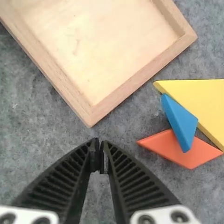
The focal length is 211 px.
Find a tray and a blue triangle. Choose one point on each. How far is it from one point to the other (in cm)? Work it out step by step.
Tray: pixel (97, 46), depth ≈ 16.1 cm
Blue triangle: pixel (179, 121), depth ≈ 15.8 cm
Gap in the image plane ≈ 8.3 cm
Depth gap = 16.1 − 15.8 = 0.3 cm
Distance = √(gap in the image plane² + depth gap²) = √(8.3² + 0.3²) = 8.3 cm
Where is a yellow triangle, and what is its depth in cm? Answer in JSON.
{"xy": [207, 109], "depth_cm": 17.4}
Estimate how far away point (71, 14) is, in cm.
15.9
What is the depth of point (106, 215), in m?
0.148
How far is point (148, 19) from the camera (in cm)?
17.7
